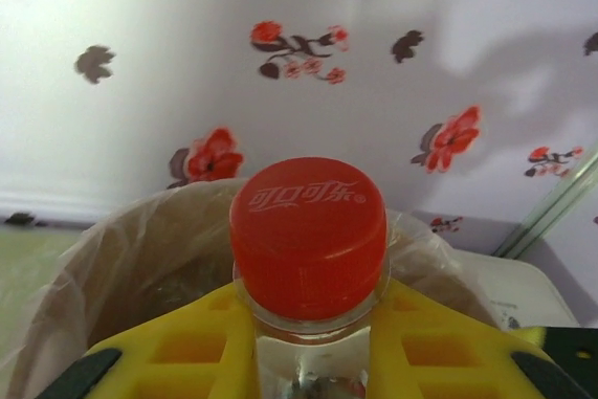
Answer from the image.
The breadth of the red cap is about 2.7 cm.
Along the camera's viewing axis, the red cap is 6.9 cm out.
